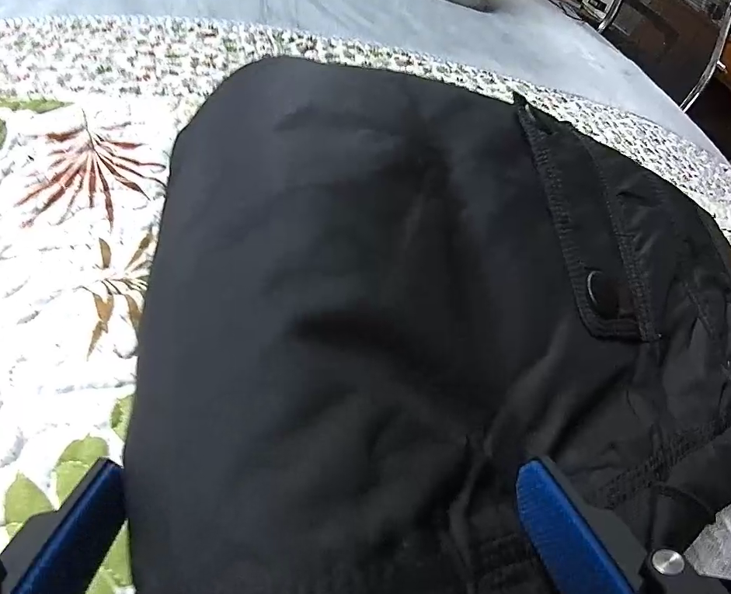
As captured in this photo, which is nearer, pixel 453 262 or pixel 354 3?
pixel 453 262

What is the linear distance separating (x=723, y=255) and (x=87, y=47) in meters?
0.50

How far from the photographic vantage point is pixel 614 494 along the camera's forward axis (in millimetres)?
123

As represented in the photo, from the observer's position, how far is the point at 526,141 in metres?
0.20

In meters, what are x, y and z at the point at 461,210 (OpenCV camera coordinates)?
(0.034, -0.031, 0.163)

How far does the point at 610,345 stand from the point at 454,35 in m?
0.58

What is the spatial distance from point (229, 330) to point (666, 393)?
0.556 feet

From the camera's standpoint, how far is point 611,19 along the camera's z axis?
1.24 metres

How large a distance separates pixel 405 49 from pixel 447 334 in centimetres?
48.9

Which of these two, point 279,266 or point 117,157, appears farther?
point 117,157

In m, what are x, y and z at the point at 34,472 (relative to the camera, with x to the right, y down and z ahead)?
(-0.111, 0.058, 0.124)

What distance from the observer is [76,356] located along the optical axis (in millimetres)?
158

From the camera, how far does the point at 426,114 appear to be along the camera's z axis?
18.3cm

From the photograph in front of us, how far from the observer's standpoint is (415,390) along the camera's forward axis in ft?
0.38

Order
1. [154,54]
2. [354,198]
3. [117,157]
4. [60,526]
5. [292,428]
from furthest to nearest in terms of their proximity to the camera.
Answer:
[154,54] → [117,157] → [354,198] → [292,428] → [60,526]

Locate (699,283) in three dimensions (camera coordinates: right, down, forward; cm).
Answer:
(17.2, -1.1, 20.1)

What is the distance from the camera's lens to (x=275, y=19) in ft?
1.50

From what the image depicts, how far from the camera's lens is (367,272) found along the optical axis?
125 millimetres

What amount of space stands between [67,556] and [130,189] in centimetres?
20.3

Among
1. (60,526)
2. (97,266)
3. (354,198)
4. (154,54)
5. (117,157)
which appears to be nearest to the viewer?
(60,526)

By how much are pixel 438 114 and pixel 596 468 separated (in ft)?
0.48

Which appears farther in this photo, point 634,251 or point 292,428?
point 634,251

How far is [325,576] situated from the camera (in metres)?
0.08
